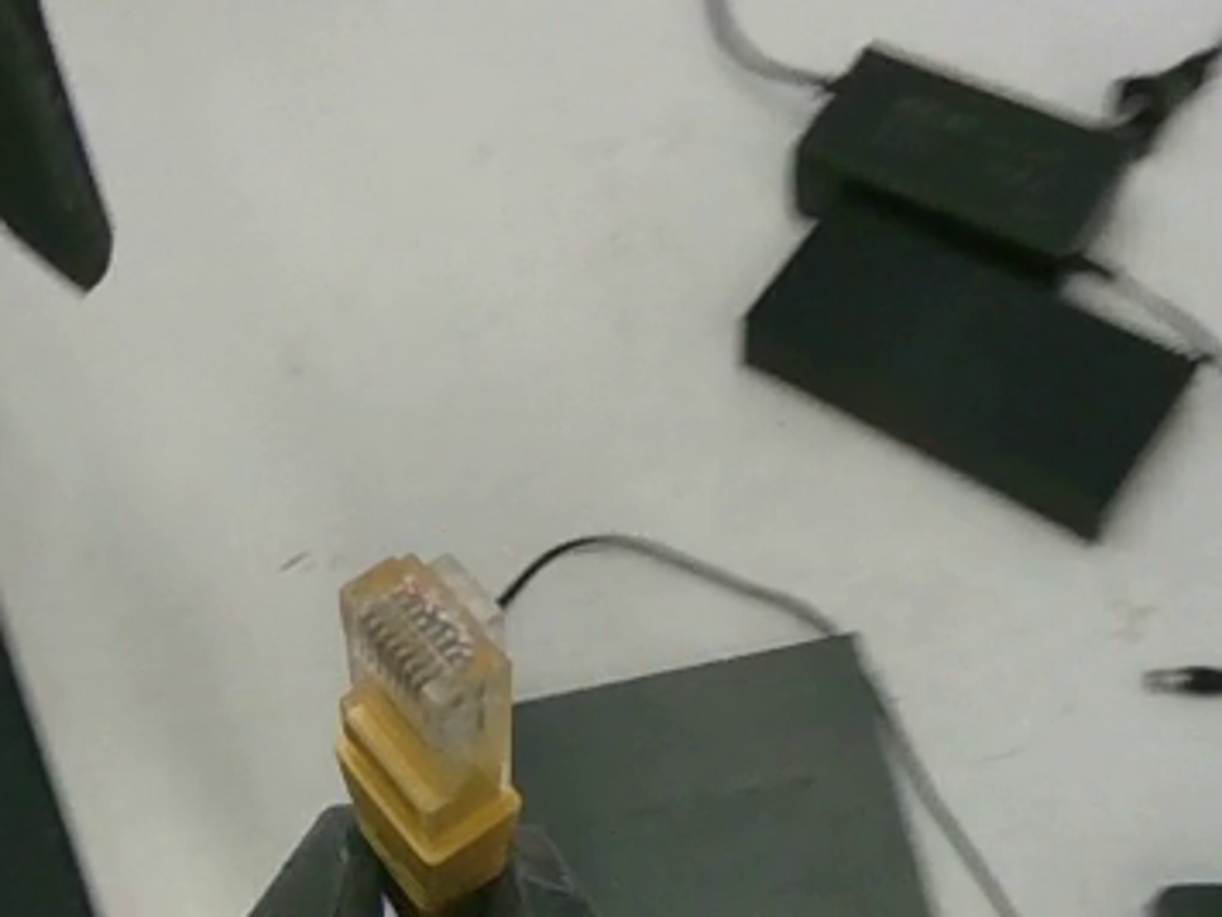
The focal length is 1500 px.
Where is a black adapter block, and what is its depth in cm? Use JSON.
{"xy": [904, 327], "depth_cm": 50.7}
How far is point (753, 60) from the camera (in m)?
0.59
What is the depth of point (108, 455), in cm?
57.7
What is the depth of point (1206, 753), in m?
0.46
